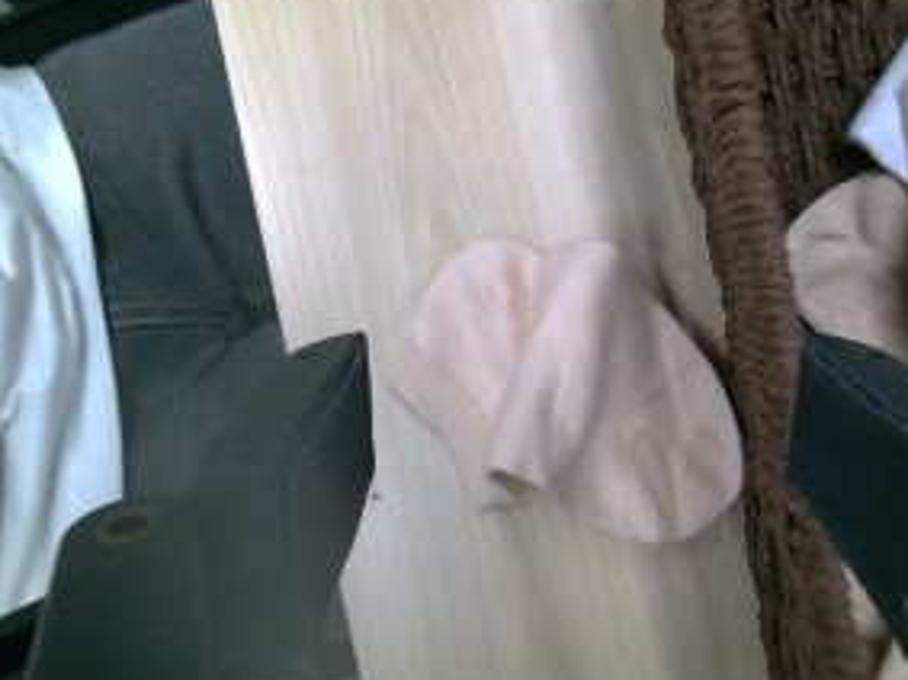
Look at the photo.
width of the peach cloth at x=556, y=376	97 mm
Euclidean the wicker basket at x=790, y=24–the peach cloth at x=556, y=376	145 mm
